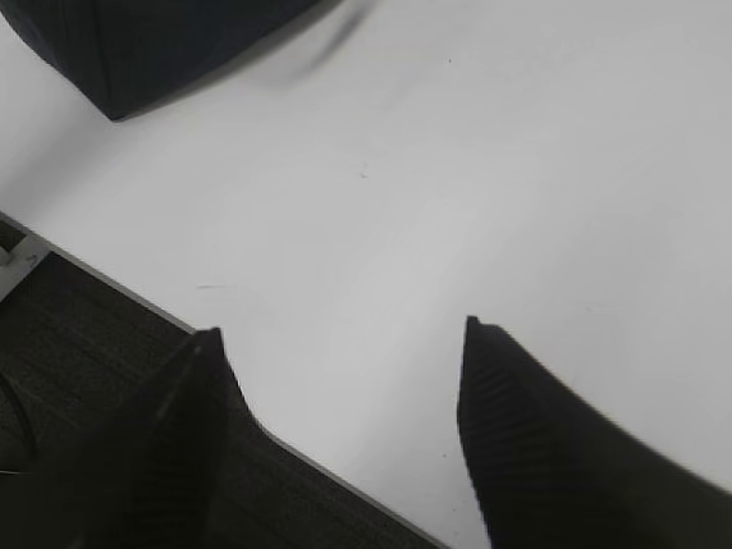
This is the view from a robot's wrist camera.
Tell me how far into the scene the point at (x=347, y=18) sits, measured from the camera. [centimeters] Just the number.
48.9
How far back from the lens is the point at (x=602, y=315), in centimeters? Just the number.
36.9
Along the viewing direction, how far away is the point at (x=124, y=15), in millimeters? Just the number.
373
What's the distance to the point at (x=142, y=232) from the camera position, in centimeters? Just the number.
38.1
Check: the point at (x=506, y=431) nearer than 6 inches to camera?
Yes
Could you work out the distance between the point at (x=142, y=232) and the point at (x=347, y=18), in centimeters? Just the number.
24.1
